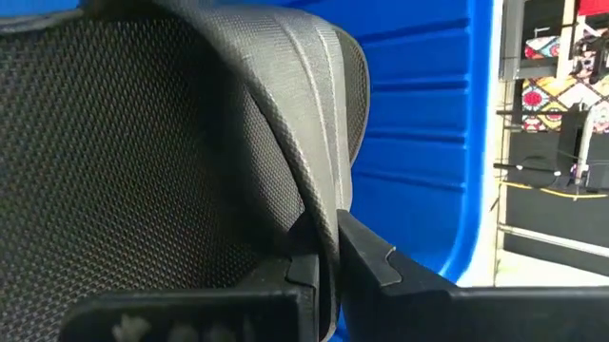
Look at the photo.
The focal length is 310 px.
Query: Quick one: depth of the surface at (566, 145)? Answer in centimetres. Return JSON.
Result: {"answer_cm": 239.4}
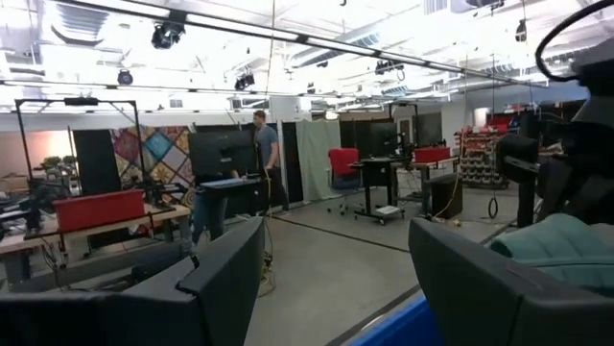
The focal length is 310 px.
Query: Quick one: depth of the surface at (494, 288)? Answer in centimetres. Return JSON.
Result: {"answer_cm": 6.4}
